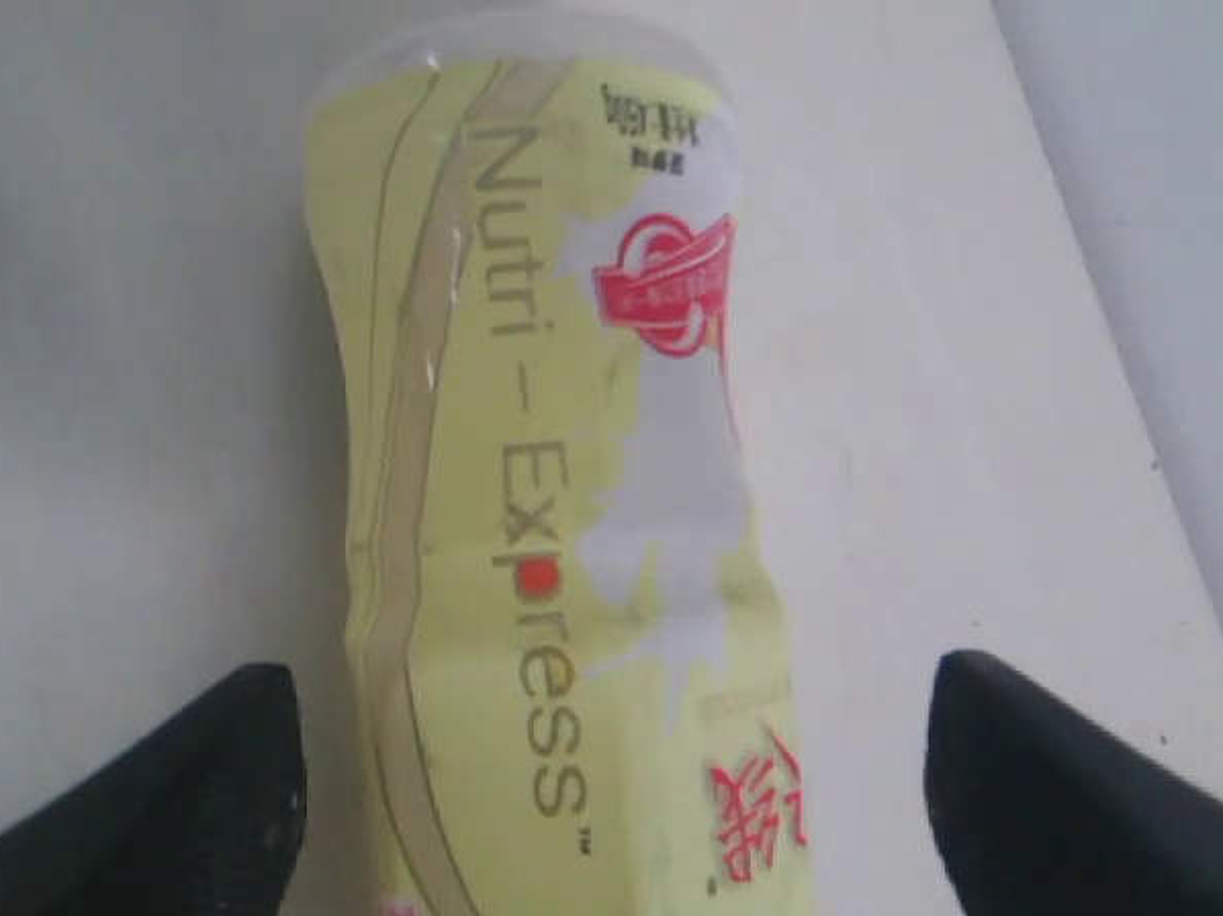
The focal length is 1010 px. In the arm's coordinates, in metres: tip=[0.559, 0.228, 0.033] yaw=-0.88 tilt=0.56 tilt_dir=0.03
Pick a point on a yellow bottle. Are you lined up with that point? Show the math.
Yellow bottle: at (549, 514)
Going straight down, the gripper lands at: (617, 733)
Offset right in the image ≈ -0.008 m
Offset up in the image ≈ 0.026 m
Image right, in the arm's axes = (cos(yaw), sin(yaw)) = (cos(-0.88), sin(-0.88)) = (0.637, -0.771)
Image up, in the arm's axes = (-sin(yaw), cos(yaw)) = (0.771, 0.637)
Move = offset right × image right + offset up × image up = -0.008 × (0.637, -0.771) + 0.026 × (0.771, 0.637) = (0.015, 0.023) m
Goal = tip + move = (0.559, 0.228) + (0.015, 0.023) = (0.574, 0.251) m
Distance to move = √(0.015² + 0.023²) = 0.027 m
Lined up (within 0.02 m)? 0.027 ≥ 0.02, so no
